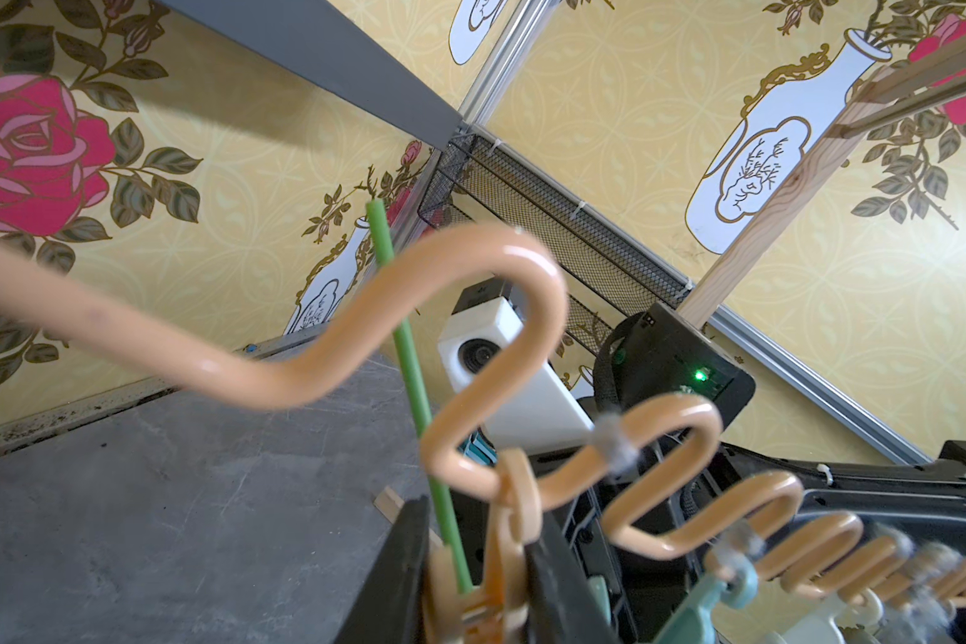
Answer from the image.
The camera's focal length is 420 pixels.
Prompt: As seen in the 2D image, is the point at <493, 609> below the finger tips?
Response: yes

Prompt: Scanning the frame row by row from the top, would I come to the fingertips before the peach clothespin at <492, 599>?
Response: yes

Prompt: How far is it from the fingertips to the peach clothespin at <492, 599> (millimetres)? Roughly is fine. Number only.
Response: 18

